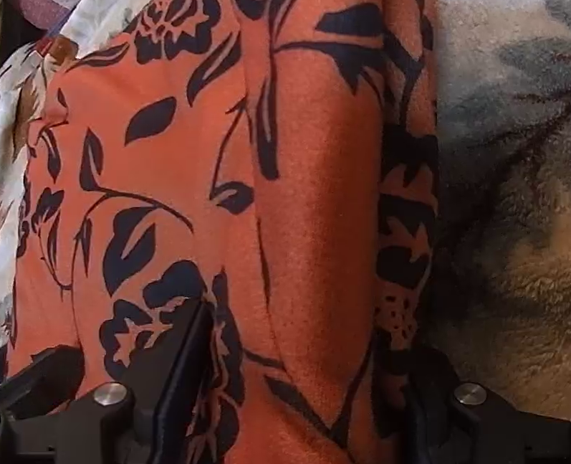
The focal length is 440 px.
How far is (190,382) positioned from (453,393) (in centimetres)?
5.6

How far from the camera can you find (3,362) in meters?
0.195

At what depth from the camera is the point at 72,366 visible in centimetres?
14.4

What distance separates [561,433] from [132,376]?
9.0cm

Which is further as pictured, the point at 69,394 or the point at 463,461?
the point at 69,394

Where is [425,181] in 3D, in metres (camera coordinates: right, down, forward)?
(0.030, -0.010, 0.091)

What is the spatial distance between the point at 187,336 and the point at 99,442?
0.119 feet

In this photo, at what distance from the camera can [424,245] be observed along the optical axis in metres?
0.092

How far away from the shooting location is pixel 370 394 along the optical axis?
80 mm

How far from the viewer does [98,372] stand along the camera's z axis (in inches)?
5.00

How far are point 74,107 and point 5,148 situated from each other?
15.35 inches

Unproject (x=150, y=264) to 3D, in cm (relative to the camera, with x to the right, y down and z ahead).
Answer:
(-3.9, 1.0, 12.2)

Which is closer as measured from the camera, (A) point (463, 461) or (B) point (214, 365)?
(A) point (463, 461)

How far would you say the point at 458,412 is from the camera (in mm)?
77

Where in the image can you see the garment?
[247, 147]

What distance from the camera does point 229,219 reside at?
99 mm

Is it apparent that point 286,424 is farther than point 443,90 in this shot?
No

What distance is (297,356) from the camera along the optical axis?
0.253 ft
